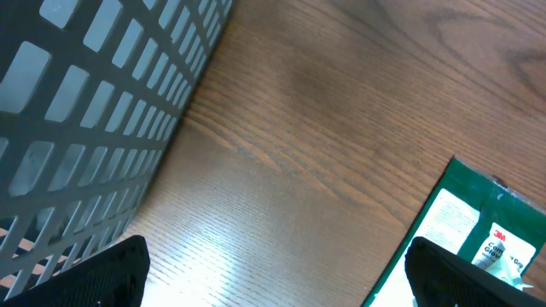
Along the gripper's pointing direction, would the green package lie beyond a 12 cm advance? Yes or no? Yes.
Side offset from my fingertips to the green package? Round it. Something like 24 cm to the right.
